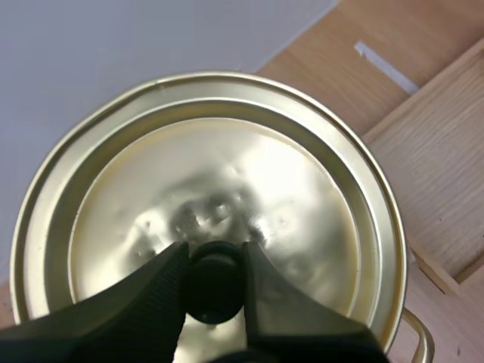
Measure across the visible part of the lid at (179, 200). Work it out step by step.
Actual span ≈ 17.9 cm
Opposite edges: (28, 189), (399, 218)
Span in pixels = √((399 − 28)² + (218 − 189)²) = 372 px
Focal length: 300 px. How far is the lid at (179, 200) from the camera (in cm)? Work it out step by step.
Distance = focal length × actual span ÷ span in pixels = 300 × 17.9 ÷ 372 = 14.4 cm
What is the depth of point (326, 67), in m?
0.344
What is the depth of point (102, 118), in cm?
14.5
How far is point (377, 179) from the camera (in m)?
0.144
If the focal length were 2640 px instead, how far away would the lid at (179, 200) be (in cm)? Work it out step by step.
Distance = focal length × actual span ÷ span in pixels = 2640 × 17.9 ÷ 372 = 127.0 cm
